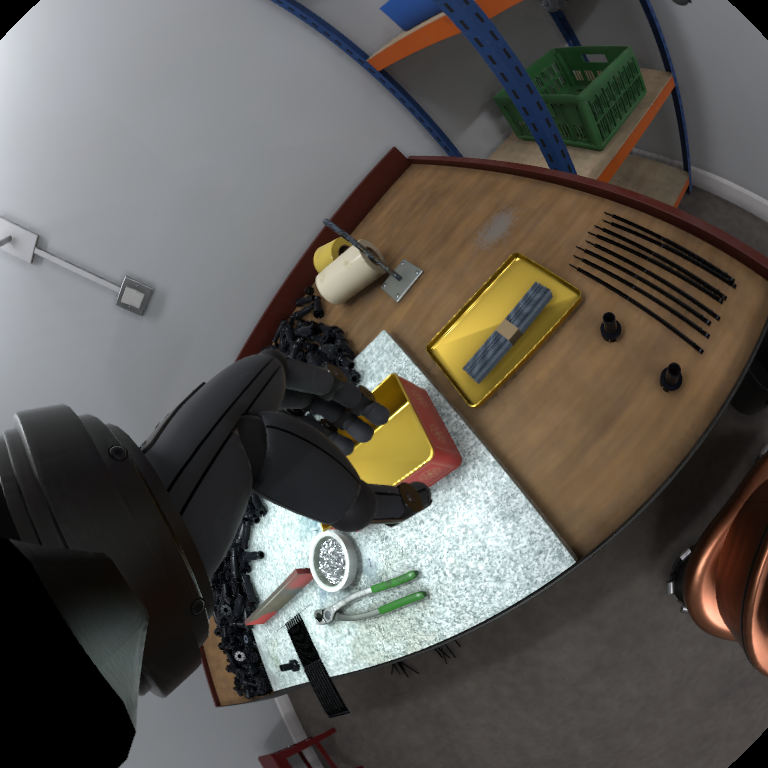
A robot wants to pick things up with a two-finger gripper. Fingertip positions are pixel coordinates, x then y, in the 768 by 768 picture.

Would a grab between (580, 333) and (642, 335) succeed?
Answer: Yes

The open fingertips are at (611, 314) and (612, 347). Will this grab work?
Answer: Yes

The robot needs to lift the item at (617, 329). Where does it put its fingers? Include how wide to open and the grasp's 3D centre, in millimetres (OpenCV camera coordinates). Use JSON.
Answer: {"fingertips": [[591, 334], [631, 328]], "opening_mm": 45, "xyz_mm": [232, -54, 255]}

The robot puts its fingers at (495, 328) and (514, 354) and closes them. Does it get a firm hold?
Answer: Yes

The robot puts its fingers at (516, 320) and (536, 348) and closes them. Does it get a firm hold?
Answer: No

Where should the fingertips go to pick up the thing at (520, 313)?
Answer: [[485, 333], [532, 343]]

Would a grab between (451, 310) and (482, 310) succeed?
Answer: Yes

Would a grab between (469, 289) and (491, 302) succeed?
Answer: Yes

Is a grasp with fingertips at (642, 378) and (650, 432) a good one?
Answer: No

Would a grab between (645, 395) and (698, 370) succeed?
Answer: Yes

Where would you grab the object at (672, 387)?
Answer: [[650, 372], [689, 390]]

